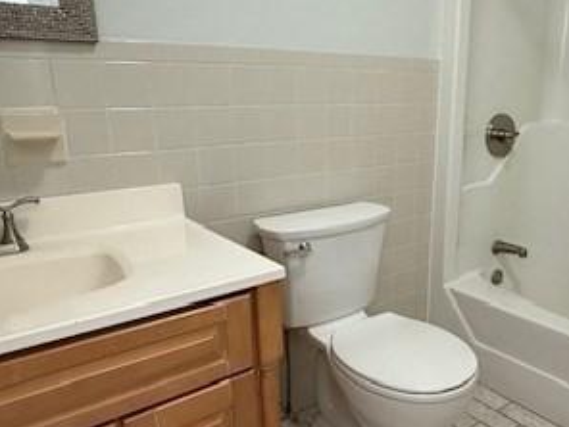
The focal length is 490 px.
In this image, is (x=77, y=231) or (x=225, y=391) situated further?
(x=77, y=231)

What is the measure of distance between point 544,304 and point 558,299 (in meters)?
0.06

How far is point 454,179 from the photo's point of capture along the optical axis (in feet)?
5.85

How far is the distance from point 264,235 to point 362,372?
0.44 meters

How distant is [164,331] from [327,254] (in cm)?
65

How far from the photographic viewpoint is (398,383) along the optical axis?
114 cm

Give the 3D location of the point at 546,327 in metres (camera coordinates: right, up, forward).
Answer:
(0.88, -0.38, 1.53)

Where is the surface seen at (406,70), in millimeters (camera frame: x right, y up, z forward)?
(424, 481, 1628)

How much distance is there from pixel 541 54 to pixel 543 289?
101 centimetres

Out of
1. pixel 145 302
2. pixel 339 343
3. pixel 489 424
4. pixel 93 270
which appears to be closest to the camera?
pixel 145 302

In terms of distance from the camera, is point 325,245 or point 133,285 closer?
point 133,285

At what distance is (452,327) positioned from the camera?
1861mm

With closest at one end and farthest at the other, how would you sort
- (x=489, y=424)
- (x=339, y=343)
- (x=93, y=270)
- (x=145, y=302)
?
(x=145, y=302) → (x=93, y=270) → (x=339, y=343) → (x=489, y=424)

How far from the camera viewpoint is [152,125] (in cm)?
124

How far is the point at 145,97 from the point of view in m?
1.22

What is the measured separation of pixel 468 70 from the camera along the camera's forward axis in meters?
1.76

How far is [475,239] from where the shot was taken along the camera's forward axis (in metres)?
1.94

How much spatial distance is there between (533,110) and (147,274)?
185cm

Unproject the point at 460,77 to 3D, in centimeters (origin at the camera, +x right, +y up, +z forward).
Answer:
(64, 48, 169)

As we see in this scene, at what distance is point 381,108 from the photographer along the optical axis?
5.27 feet

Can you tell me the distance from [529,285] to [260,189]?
4.38 ft

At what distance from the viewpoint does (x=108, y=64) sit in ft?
3.83
